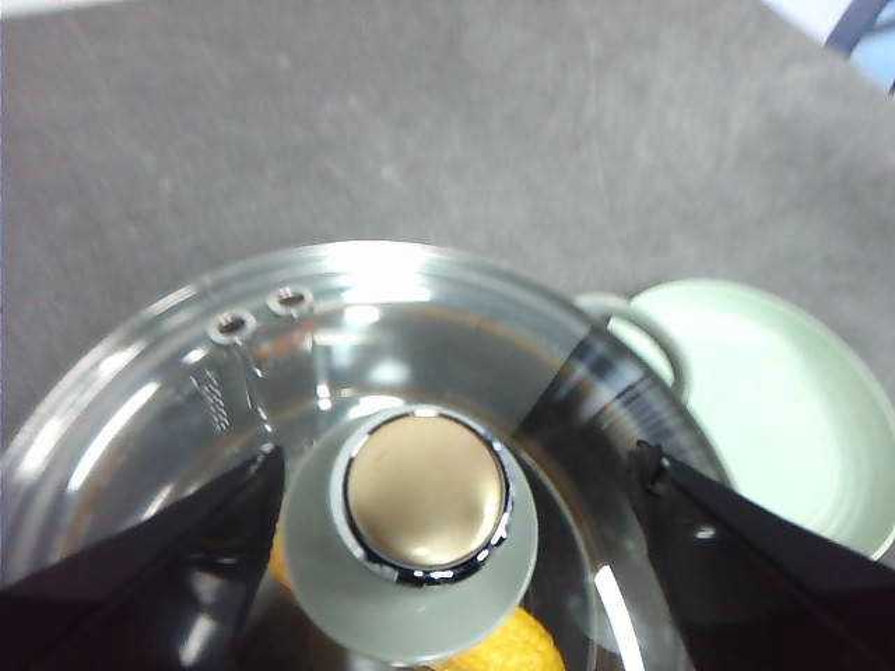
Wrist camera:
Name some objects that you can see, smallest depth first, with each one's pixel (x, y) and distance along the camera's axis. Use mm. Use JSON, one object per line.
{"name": "stainless steel pot", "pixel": [287, 348], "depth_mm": 262}
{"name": "light green plate", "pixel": [799, 424], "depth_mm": 422}

